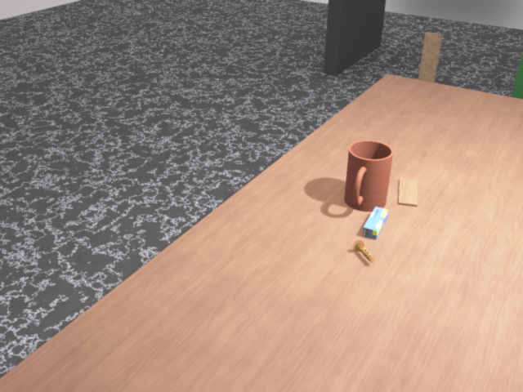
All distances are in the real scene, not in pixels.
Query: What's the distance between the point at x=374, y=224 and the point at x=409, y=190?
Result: about 159 mm
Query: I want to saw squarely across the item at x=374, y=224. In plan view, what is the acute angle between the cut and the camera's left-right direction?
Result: about 27 deg
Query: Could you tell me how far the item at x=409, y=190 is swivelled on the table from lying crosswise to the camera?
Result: about 77 deg
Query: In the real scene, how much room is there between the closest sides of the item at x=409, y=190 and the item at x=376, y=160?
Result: about 21 mm
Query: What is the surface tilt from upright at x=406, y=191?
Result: about 90 deg
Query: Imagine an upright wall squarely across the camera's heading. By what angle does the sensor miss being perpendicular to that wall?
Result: about 58 deg
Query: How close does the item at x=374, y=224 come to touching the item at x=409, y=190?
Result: about 53 mm
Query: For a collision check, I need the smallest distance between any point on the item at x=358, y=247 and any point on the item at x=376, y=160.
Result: about 82 mm
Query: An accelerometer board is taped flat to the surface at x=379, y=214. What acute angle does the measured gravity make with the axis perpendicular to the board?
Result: about 1 deg
